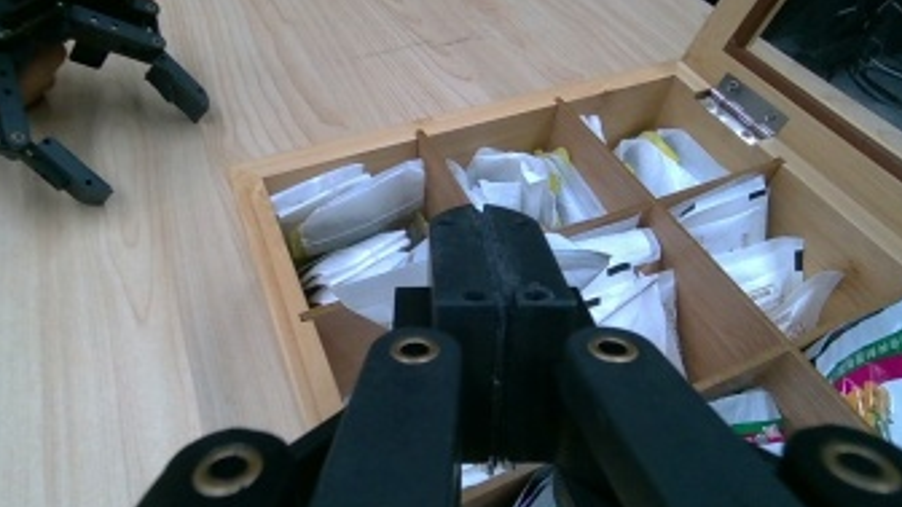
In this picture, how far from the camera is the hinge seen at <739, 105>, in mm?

Around 273 mm.

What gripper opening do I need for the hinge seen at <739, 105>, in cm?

Probably around 2.0 cm.

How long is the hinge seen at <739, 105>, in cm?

About 3.7 cm, I think.

